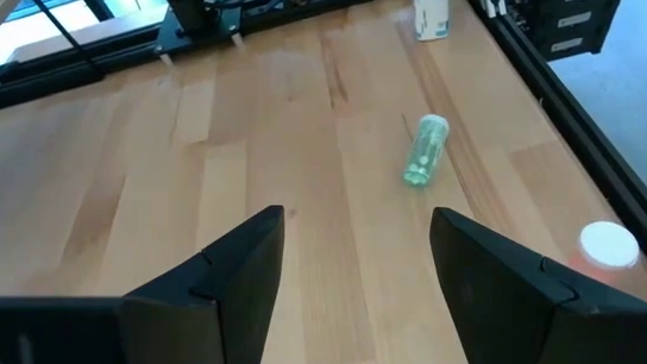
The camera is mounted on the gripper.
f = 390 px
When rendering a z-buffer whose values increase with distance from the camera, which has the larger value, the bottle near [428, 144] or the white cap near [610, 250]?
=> The bottle
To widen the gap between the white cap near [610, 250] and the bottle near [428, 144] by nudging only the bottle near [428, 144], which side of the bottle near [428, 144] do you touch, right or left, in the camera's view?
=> Right
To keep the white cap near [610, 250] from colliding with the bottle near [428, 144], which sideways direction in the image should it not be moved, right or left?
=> Left
